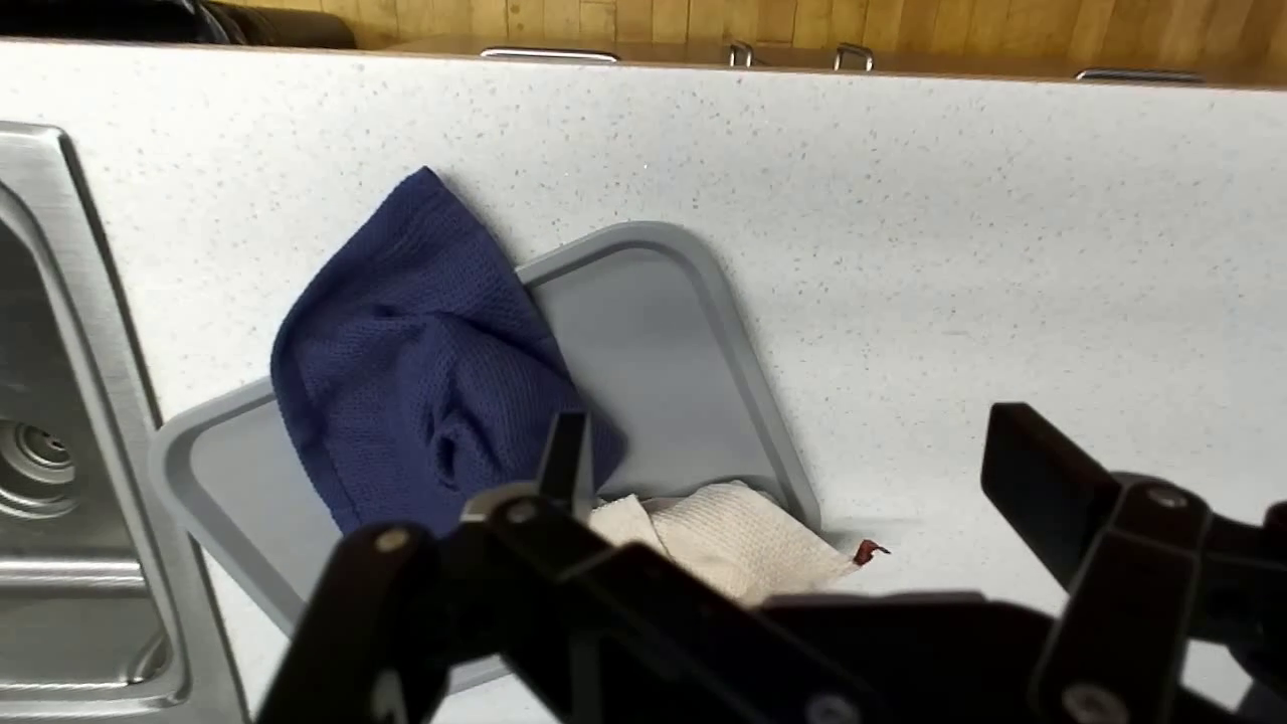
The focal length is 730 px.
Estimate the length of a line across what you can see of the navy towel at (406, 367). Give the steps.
True size ≈ 18.5 cm
Edge pixels: (291, 438), (526, 294)
Apparent size = √((526 − 291)² + (438 − 294)²) = 276 px
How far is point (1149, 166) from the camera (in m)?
0.452
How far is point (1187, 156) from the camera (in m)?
0.450
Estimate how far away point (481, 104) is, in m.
0.419
